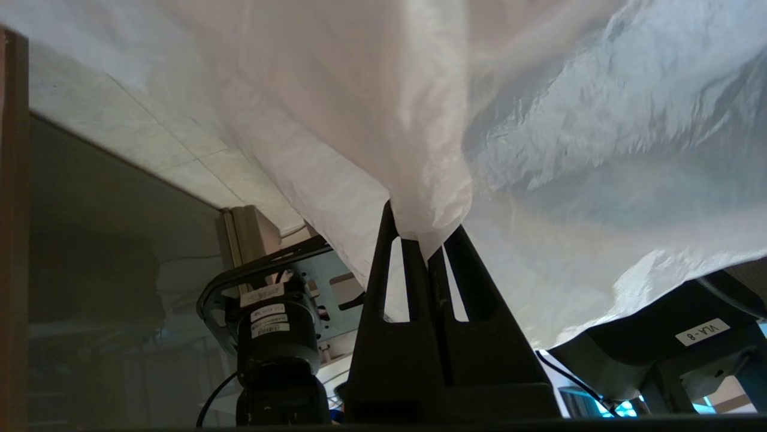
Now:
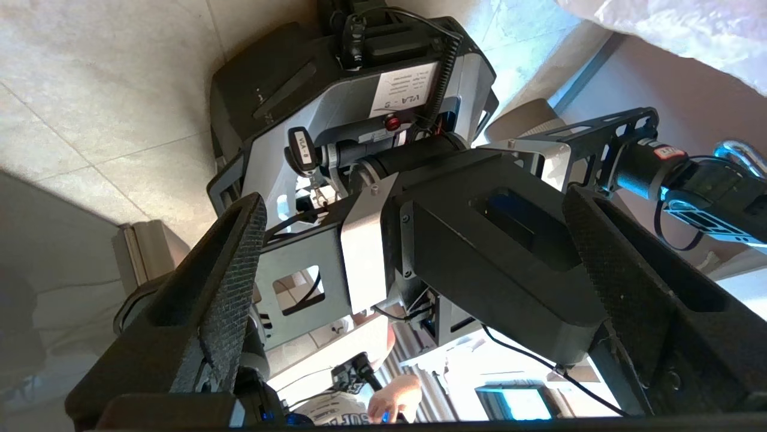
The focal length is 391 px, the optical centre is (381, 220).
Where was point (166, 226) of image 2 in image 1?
[259, 211]
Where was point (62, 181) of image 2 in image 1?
[175, 172]
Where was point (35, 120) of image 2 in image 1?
[154, 123]
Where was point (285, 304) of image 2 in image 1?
[342, 299]
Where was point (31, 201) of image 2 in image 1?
[153, 189]
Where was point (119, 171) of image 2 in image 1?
[219, 163]
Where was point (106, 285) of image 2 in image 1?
[208, 262]
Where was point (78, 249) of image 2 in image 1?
[187, 230]
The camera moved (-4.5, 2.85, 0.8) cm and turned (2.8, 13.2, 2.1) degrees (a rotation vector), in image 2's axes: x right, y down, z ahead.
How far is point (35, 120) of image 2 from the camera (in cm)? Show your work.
Same point in image 1: (154, 123)
Lens distortion: small
Corrected for the turn = (154, 123) rotated by (-2.8, -13.2, -2.1) degrees = (12, 139)
Disparity in x = 12 - 35 = -23 px
Pixels from centre = 12 - 381 = -369 px
Depth = (focal length × move right - pixels from centre × move ahead) / disparity = (391 × (-4.5) - (-369) × 0.8) / (-23) = (-1759.5 - (-295.2)) / (-23) = -1464.3 / (-23) = 63.7 cm
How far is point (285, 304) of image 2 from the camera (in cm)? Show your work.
Same point in image 1: (342, 299)
Lens distortion: small
Corrected for the turn = (342, 299) rotated by (-2.8, -13.2, -2.1) degrees = (250, 327)
Disparity in x = 250 - 285 = -35 px
Pixels from centre = 250 - 381 = -131 px
Depth = (focal length × move right - pixels from centre × move ahead) / disparity = (391 × (-4.5) - (-131) × 0.8) / (-35) = (-1759.5 - (-104.8)) / (-35) = -1654.7 / (-35) = 47.3 cm
